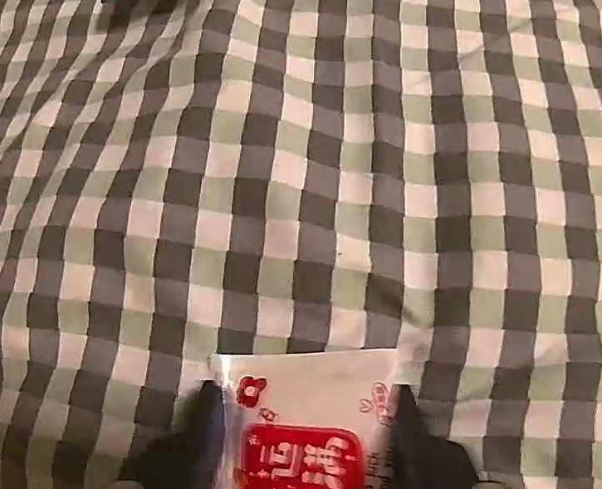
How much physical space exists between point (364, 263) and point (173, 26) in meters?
0.110

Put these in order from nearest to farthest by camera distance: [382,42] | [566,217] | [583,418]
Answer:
[583,418]
[566,217]
[382,42]

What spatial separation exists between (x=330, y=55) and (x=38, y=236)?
0.104 m

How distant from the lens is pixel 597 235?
0.120 metres

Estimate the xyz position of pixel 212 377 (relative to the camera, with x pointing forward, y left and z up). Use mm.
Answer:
(118, 21, -32)

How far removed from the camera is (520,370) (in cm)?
11.1

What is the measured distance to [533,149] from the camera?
131 mm

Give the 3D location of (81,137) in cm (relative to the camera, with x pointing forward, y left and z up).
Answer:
(15.1, 7.0, 3.5)

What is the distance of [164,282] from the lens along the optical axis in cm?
12.8

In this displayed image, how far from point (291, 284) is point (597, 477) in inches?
3.50

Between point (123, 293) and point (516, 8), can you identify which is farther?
point (516, 8)

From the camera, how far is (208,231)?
0.131 m

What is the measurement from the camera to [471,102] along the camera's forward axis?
0.457 feet

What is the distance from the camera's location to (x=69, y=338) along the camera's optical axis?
0.126 meters

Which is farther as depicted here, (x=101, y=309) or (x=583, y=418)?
(x=101, y=309)

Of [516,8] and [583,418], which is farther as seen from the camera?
[516,8]

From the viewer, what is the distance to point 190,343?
0.122 metres

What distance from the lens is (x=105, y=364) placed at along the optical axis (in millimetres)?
122

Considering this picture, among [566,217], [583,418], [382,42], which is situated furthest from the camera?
[382,42]

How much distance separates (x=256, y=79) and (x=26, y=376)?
0.108m

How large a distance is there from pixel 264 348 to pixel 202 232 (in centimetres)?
3.4

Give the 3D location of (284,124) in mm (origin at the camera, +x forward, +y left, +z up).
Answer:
(141, 5, 34)

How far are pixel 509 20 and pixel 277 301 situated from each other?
0.119m
